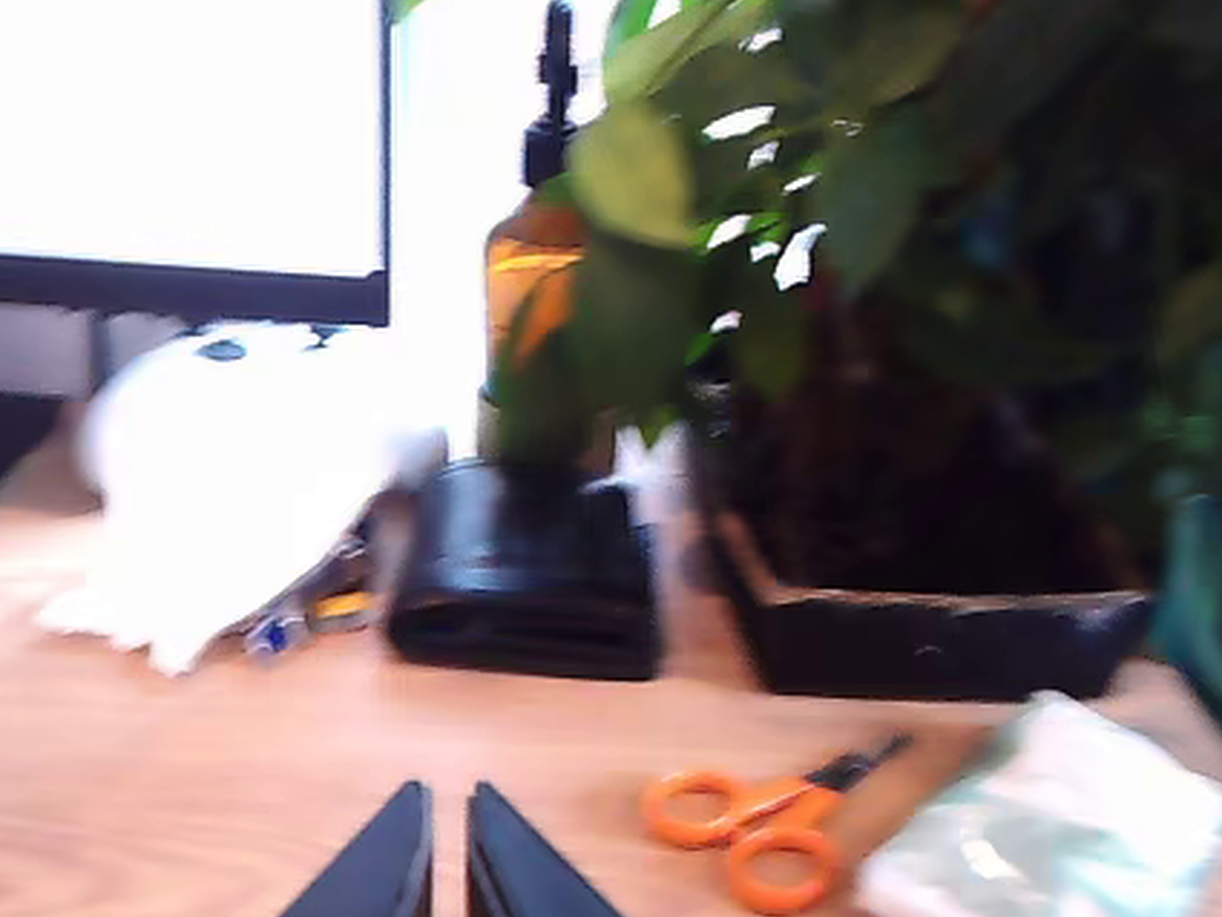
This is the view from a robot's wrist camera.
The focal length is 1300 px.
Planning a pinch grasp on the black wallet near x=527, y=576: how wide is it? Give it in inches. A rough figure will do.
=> Around 3 in across.
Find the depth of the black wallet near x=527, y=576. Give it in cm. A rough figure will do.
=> I'd estimate 45 cm.
